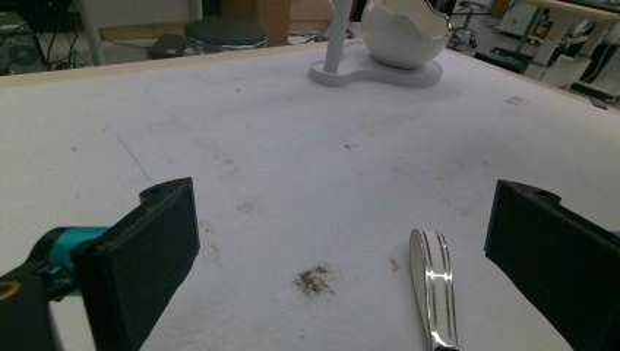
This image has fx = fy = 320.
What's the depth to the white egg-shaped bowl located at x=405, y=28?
43.4 cm
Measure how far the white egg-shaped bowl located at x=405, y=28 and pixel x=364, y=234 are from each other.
33.5 cm
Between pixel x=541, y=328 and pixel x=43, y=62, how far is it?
174.0 cm
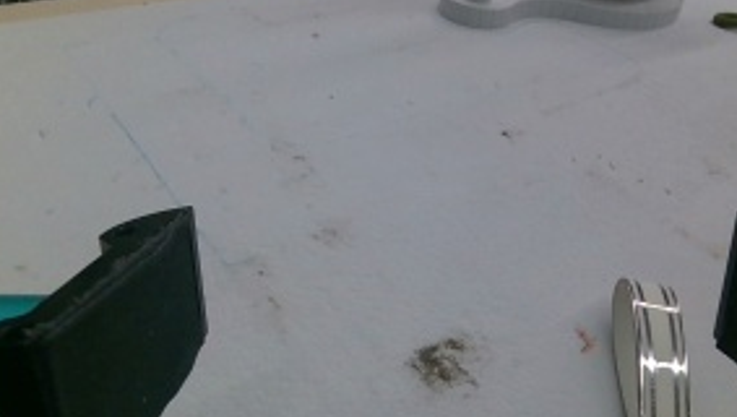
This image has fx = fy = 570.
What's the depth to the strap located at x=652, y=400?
17.1 cm
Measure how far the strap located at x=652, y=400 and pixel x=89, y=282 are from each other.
16.8 cm
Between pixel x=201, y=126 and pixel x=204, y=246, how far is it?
8.7 cm
